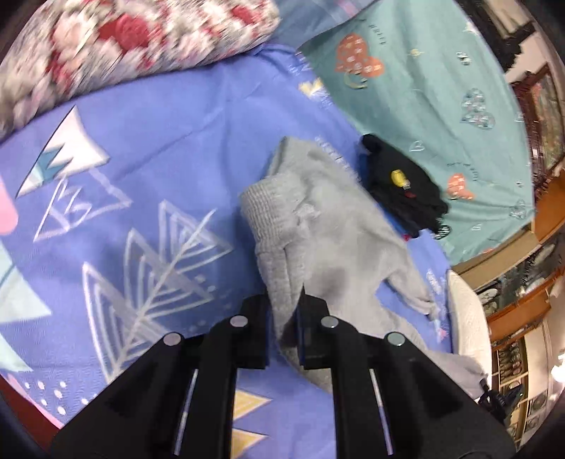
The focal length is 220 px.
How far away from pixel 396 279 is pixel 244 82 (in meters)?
0.540

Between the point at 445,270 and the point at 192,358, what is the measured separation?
108.8cm

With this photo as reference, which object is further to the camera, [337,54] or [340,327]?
[337,54]

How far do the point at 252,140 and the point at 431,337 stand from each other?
72.9cm

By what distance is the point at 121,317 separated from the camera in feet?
0.381

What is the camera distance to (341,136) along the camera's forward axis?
1.786ft

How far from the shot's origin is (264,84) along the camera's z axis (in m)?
0.409

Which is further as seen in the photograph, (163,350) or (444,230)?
(444,230)

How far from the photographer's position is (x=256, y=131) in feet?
1.104

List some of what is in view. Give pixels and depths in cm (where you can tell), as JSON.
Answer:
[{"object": "teal sheet", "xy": [424, 88], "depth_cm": 45.8}, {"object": "floral pillow", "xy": [106, 46]}, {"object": "blue patterned bedsheet", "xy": [159, 169], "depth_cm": 20.4}]

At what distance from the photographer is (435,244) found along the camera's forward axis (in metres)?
0.755

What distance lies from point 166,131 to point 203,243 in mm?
150

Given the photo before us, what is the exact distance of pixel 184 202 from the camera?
0.210 metres

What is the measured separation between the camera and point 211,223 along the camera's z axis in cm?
22.1

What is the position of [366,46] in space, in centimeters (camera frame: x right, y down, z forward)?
(24.1, -51.1, 42.9)

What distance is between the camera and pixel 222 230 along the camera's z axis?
0.738ft

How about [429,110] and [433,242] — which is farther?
[433,242]

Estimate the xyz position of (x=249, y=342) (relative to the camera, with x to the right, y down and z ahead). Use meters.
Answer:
(-0.013, 0.046, 0.076)
